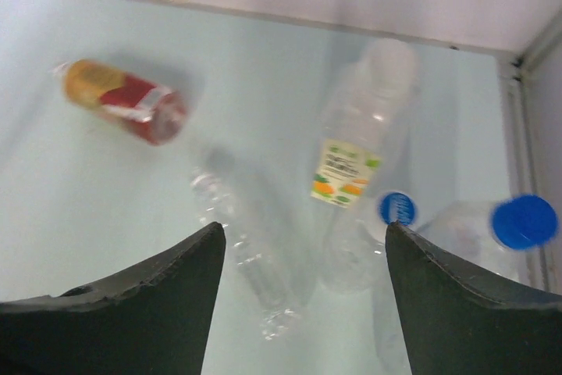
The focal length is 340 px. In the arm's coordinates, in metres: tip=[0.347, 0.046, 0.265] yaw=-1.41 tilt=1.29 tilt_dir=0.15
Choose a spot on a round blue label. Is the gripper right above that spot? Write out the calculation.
Round blue label: pixel (397, 208)
Spot straight below the gripper: (296, 291)
Error right in the image: about 0.059 m
Error up in the image: about 0.027 m
Image right, in the arm's axes = (cos(yaw), sin(yaw)) = (cos(-1.41), sin(-1.41)) = (0.160, -0.987)
Image up, in the arm's axes = (-sin(yaw), cos(yaw)) = (0.987, 0.160)
Move = error right * image right + error up * image up = 0.059 * (0.160, -0.987) + 0.027 * (0.987, 0.160) = (0.036, -0.054) m
New position = tip + move = (0.347, 0.046) + (0.036, -0.054) = (0.383, -0.008) m
Distance to move = sqrt(0.036^2 + (-0.054)^2) = 0.065 m
Lined up (within 0.02 m)? 0.065 >= 0.02, so no
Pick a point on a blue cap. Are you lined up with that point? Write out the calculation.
Blue cap: pixel (525, 221)
Spot straight below the gripper: (296, 291)
Error right in the image: about 0.125 m
Error up in the image: about 0.013 m
Image right, in the arm's axes = (cos(yaw), sin(yaw)) = (cos(-1.41), sin(-1.41)) = (0.160, -0.987)
Image up, in the arm's axes = (-sin(yaw), cos(yaw)) = (0.987, 0.160)
Move = error right * image right + error up * image up = 0.125 * (0.160, -0.987) + 0.013 * (0.987, 0.160) = (0.033, -0.121) m
New position = tip + move = (0.347, 0.046) + (0.033, -0.121) = (0.380, -0.075) m
Distance to move = sqrt(0.033^2 + (-0.121)^2) = 0.125 m
Lined up (within 0.02 m)? 0.125 >= 0.02, so no
